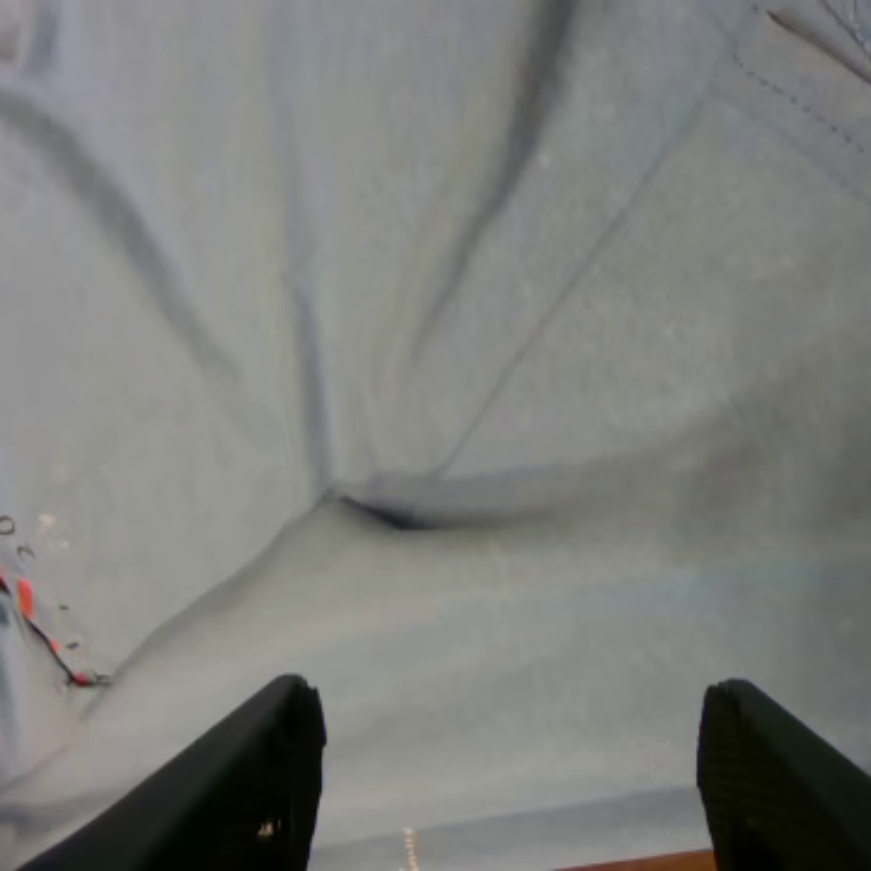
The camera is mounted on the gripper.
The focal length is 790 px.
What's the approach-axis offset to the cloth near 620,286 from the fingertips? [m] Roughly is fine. 0.11m
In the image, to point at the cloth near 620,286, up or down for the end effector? up
